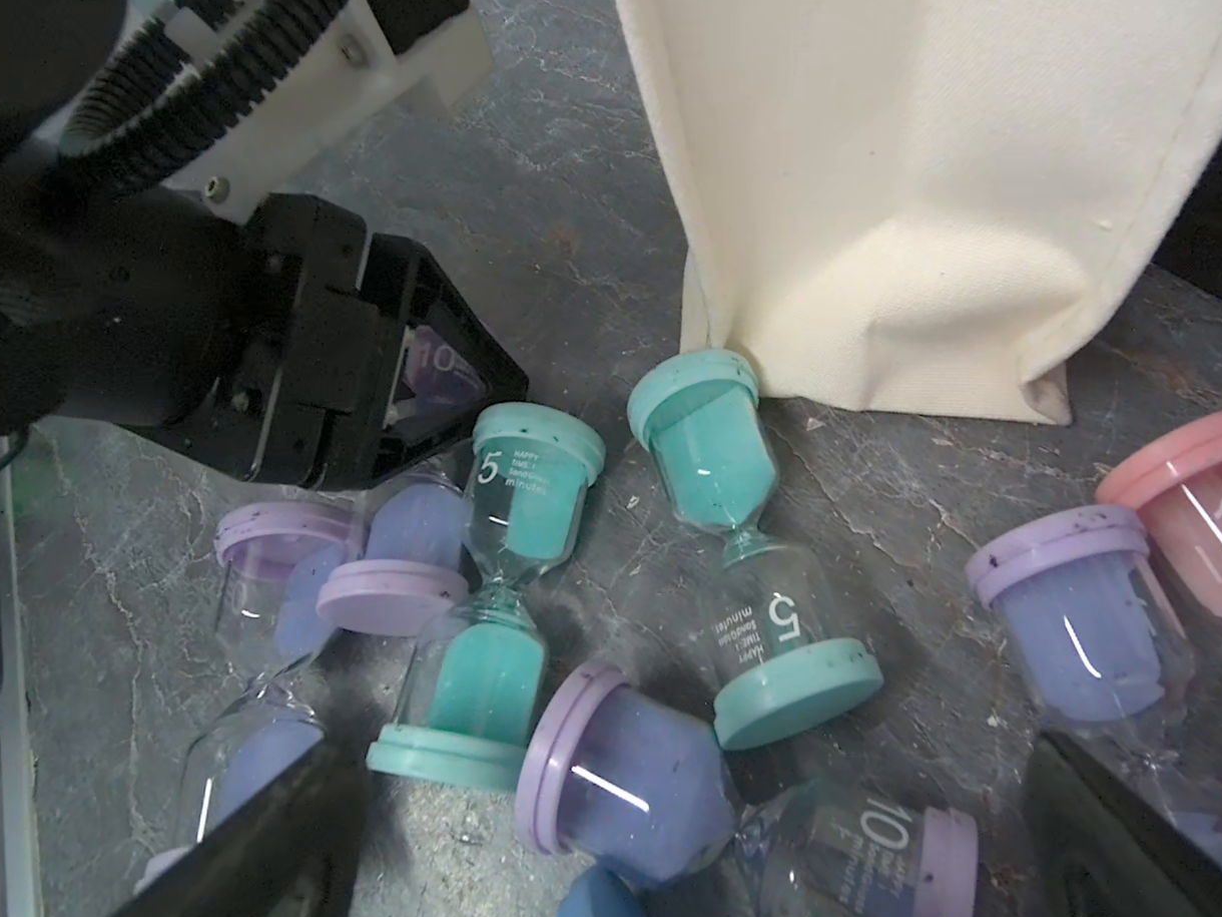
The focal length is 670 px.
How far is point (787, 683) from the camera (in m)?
0.158
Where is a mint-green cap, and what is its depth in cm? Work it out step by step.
Pixel: (816, 679)
Edges: (714, 726), (873, 657)
Apparent span = sqrt((873 - 714)**2 + (726 - 657)**2) = 173 px
True span ~ 4.2 cm
Depth = focal length * true span / apparent span = 670 * 4.2 / 173 = 16.3 cm
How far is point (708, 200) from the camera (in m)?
0.180
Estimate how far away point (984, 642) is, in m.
0.190
